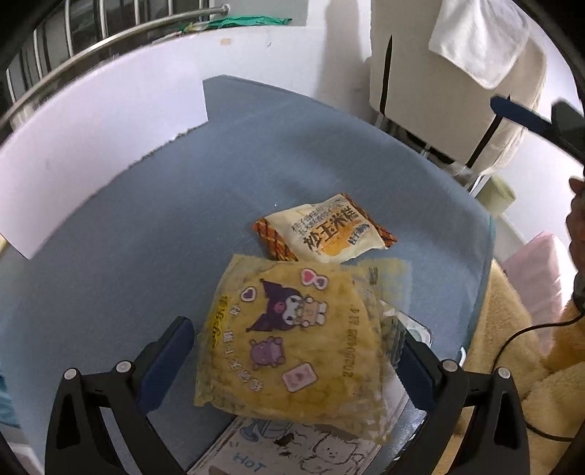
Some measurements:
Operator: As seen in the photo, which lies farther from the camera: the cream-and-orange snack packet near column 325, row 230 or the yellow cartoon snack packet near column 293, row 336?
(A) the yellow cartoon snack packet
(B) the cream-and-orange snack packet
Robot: (B) the cream-and-orange snack packet
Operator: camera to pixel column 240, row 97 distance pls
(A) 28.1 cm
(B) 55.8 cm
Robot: (A) 28.1 cm
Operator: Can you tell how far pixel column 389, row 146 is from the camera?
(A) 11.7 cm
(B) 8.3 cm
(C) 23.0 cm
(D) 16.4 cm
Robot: (C) 23.0 cm
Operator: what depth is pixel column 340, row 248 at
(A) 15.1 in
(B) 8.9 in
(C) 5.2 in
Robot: (C) 5.2 in
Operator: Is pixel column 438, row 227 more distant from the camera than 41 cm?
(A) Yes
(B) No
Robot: (B) No
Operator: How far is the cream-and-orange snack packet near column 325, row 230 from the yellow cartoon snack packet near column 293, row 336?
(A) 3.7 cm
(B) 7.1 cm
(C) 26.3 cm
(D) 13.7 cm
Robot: (B) 7.1 cm
